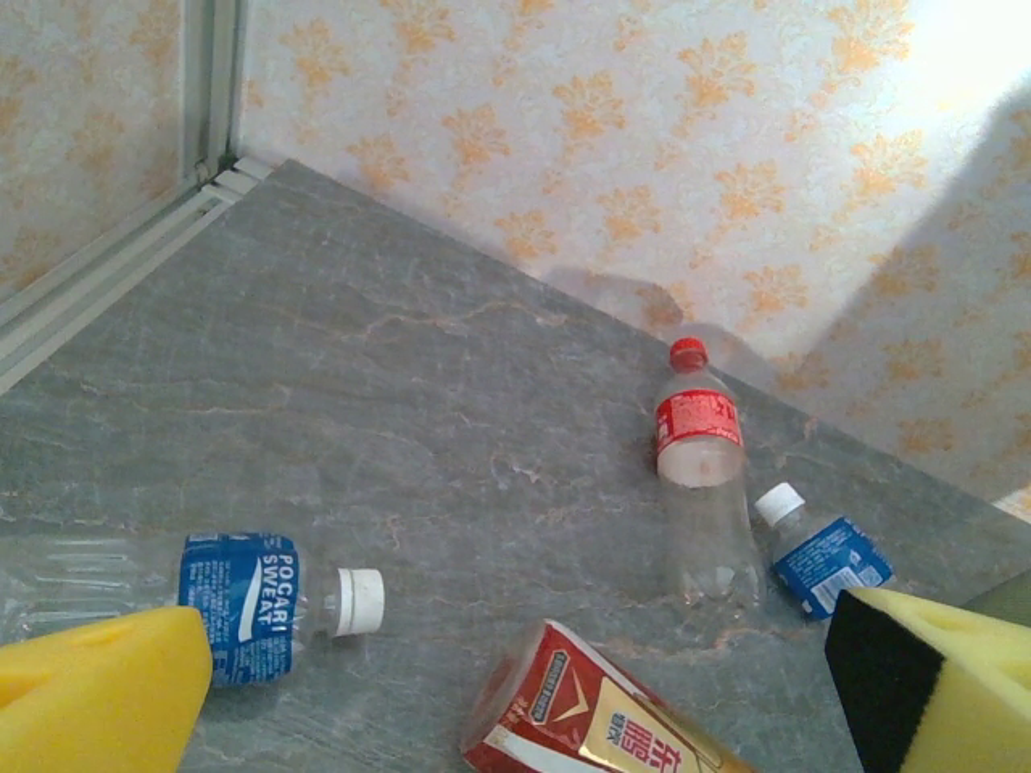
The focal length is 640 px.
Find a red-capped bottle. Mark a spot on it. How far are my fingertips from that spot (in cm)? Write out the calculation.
Where the fingertips would meet: pixel (515, 622), depth ≈ 9.4 cm
Red-capped bottle: pixel (714, 556), depth ≈ 38.9 cm
Forward = object depth − fingertip depth = 38.9 − 9.4 = 29.5 cm
Right of the fingertips ≈ 12.6 cm
Down from the fingertips ≈ 6.9 cm
Total distance = √(forward² + right² + down²) = √(29.5² + 12.6² + 6.9²) = 32.8 cm
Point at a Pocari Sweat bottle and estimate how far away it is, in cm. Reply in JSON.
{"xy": [263, 596], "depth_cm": 26.7}
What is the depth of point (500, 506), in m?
0.415
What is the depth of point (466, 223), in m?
0.572
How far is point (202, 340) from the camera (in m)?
0.411
